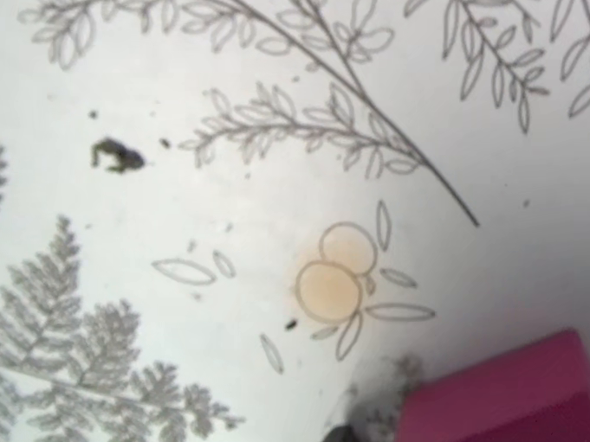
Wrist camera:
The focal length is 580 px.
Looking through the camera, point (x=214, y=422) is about 0.112 metres away.
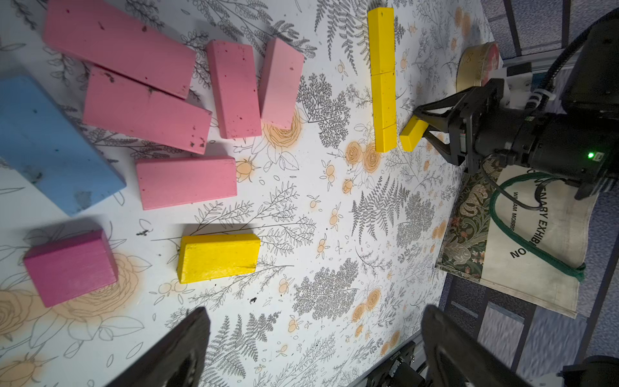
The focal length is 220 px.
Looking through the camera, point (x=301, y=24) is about 0.194 metres away.
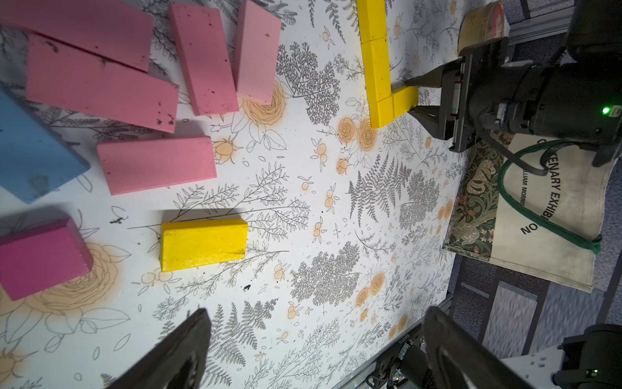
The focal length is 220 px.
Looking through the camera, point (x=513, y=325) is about 0.591 metres away.
